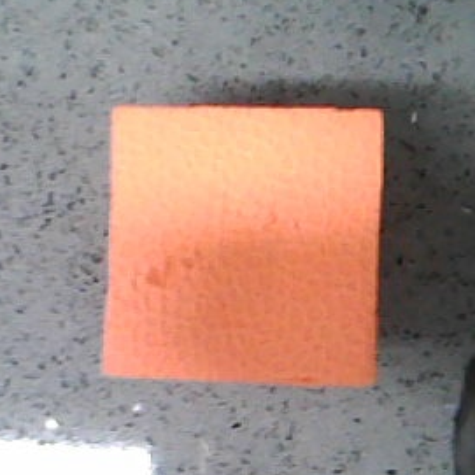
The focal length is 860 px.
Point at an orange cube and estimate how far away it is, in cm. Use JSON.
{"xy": [244, 207], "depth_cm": 18.8}
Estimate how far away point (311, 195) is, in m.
0.19
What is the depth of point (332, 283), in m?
0.18
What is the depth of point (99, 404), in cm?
24.8
